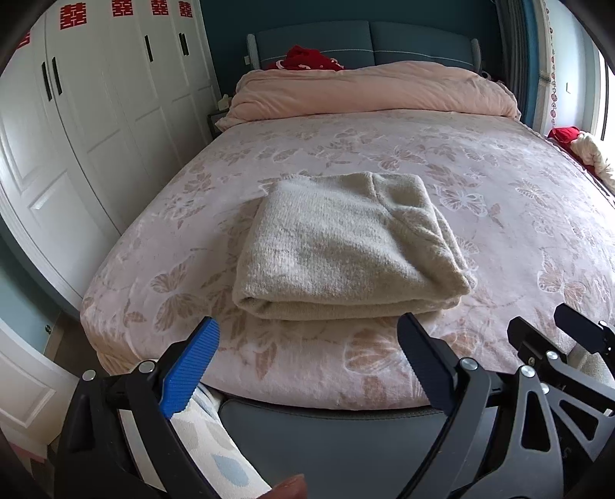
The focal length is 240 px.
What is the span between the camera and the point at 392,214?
282mm

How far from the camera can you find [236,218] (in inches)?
16.81

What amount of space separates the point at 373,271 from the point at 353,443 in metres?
0.175

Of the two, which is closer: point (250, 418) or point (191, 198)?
point (250, 418)

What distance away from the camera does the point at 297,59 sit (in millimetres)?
1051

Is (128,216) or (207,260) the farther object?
(128,216)

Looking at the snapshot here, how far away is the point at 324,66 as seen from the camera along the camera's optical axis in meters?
1.080

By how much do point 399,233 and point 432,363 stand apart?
8.16 inches

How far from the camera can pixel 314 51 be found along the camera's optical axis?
1.045 metres

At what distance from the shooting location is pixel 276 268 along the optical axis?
0.238 meters

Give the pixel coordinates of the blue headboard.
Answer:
(415, 42)

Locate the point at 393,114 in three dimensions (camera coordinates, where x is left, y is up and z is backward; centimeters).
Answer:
(-36.6, 58.1, -83.5)

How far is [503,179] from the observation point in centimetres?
42.7

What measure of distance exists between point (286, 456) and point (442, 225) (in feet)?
1.041

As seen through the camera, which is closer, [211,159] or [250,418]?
[250,418]

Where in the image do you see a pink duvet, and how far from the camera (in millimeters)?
(369, 92), 850 millimeters

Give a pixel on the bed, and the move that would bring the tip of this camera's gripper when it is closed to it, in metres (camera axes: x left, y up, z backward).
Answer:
[500, 200], offset (-0.411, 0.146, -0.242)

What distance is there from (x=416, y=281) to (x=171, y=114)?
5.639 feet

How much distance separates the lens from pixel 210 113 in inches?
62.45

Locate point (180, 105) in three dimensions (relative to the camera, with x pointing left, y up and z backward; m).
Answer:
(0.896, 1.051, -1.294)
